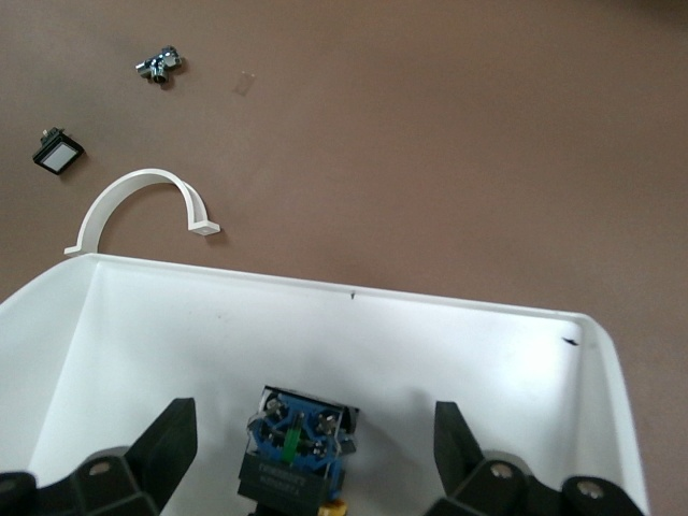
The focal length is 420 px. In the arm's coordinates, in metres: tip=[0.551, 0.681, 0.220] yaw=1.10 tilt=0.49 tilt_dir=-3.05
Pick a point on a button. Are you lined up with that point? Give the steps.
Button: pixel (296, 443)
Spot straight below the gripper: (319, 411)
Offset right in the picture ≈ -0.007 m
Offset up in the picture ≈ -0.011 m
Picture right, in the arm's axes = (cos(yaw), sin(yaw)) = (cos(1.10), sin(1.10)) = (0.454, 0.891)
Picture up, in the arm's axes = (-sin(yaw), cos(yaw)) = (-0.891, 0.454)
Move = offset right × picture right + offset up × picture up = -0.007 × (0.454, 0.891) + (-0.011) × (-0.891, 0.454) = (0.007, -0.011) m
Goal = tip + move = (0.551, 0.681) + (0.007, -0.011) = (0.558, 0.670) m
Length of the move = √(0.007² + (-0.011)²) = 0.013 m
Lined up (within 0.02 m)? 0.013 < 0.02, so yes
